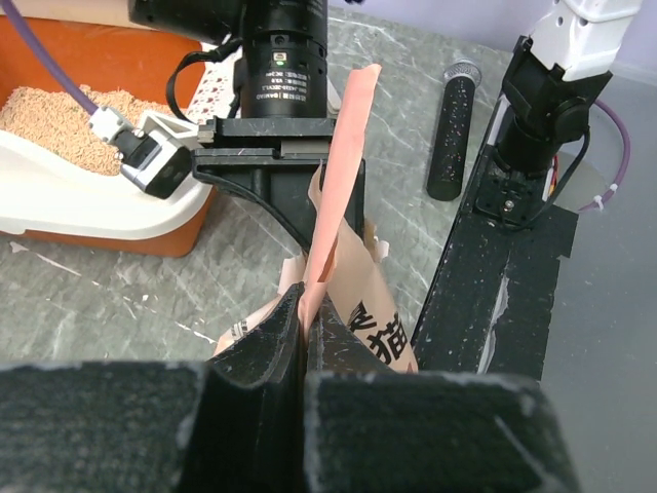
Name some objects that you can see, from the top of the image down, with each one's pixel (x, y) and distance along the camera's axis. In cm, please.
black microphone: [447, 165], 46.2 cm
orange and white litter box: [44, 195], 31.3 cm

